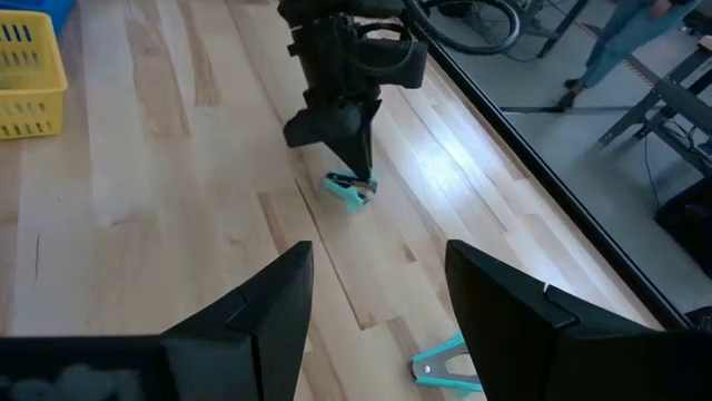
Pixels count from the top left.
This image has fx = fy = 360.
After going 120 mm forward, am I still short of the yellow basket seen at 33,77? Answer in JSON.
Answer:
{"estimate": true}
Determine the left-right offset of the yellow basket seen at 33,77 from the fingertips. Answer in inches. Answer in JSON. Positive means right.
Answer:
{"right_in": -12.6}
